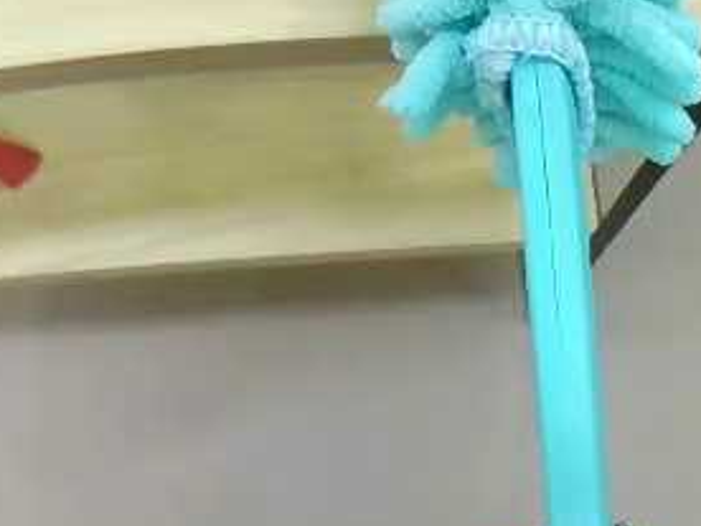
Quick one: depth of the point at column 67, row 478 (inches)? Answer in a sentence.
The camera is separated from the point at column 67, row 478 by 20.9 in.

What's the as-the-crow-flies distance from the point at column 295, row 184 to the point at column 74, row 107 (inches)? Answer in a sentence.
Measured point to point, the point at column 295, row 184 and the point at column 74, row 107 are 4.5 in apart.

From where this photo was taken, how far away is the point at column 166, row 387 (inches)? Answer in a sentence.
From where the picture was taken, the point at column 166, row 387 is about 21.5 in away.

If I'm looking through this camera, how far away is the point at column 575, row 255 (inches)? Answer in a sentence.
The point at column 575, row 255 lies at roughly 5.3 in from the camera.

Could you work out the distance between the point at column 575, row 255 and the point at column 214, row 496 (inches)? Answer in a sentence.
The Euclidean distance from the point at column 575, row 255 to the point at column 214, row 496 measures 16.9 in.

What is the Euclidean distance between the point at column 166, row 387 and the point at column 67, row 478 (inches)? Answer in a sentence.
The actual distance between the point at column 166, row 387 and the point at column 67, row 478 is close to 3.3 in.

